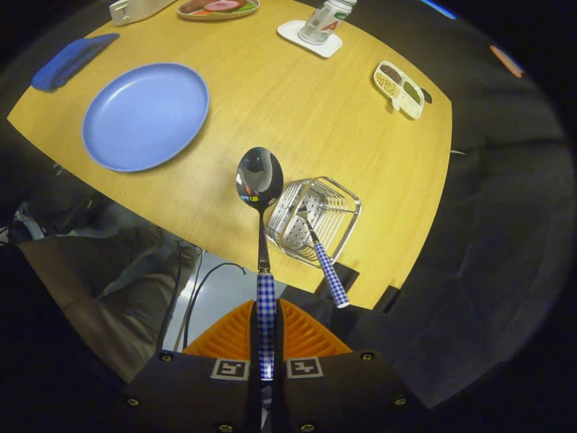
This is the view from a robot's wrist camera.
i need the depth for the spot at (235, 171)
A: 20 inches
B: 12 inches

B: 12 inches

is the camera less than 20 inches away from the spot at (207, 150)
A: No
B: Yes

B: Yes

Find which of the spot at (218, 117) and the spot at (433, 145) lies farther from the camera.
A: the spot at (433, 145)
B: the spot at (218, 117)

A: the spot at (433, 145)

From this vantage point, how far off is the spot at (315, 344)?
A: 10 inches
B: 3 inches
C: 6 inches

B: 3 inches

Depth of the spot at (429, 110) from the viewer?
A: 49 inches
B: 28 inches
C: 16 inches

C: 16 inches

